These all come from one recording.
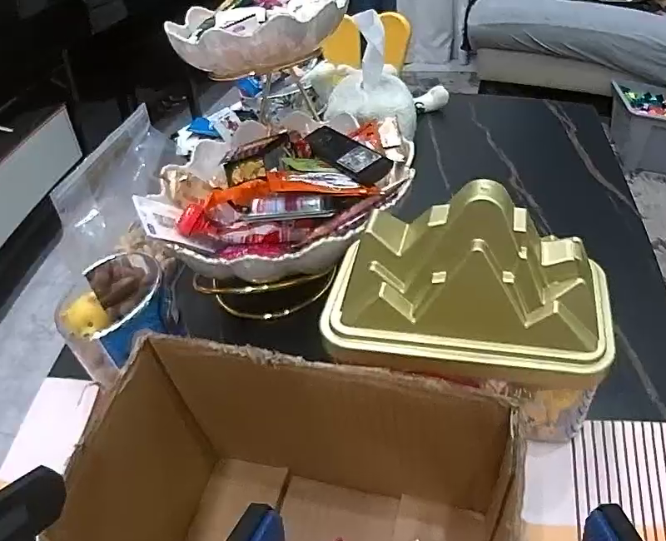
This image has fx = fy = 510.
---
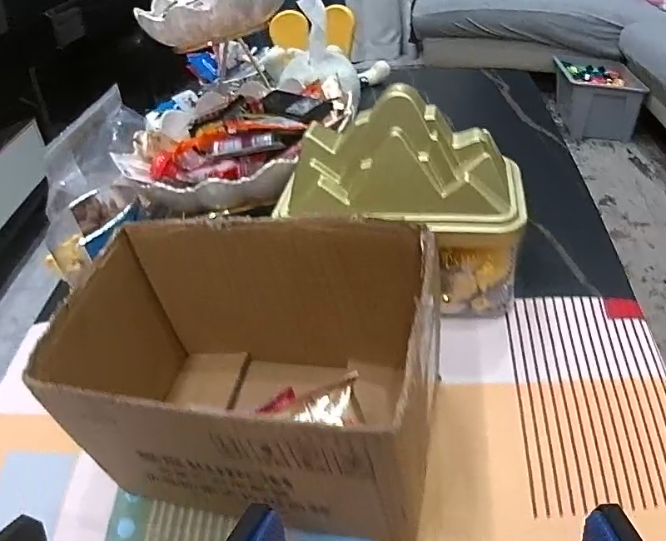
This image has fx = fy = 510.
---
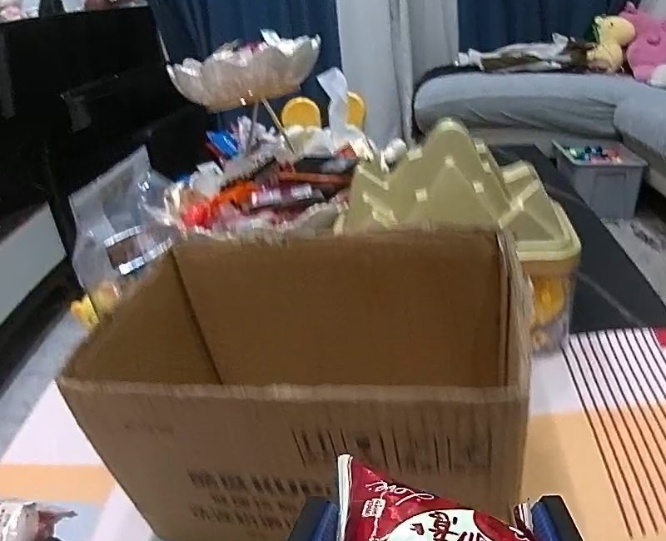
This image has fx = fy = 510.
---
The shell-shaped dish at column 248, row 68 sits 561 millimetres from the camera.
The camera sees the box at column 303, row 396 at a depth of 193 millimetres.
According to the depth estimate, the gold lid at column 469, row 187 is 383 millimetres from the camera.
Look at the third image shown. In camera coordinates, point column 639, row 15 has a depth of 2044 millimetres.
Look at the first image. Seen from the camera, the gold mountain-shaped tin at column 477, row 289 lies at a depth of 314 millimetres.
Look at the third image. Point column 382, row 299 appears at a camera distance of 335 millimetres.
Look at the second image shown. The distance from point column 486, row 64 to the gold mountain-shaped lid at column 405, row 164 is 1584 millimetres.
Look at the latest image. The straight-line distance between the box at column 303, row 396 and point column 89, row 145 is 1875 millimetres.
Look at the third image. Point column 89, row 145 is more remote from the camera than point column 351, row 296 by 1402 millimetres.
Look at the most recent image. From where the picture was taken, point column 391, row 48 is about 2391 millimetres away.
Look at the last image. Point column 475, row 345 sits 333 millimetres from the camera.
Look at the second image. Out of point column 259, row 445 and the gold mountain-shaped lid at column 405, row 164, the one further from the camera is the gold mountain-shaped lid at column 405, row 164.
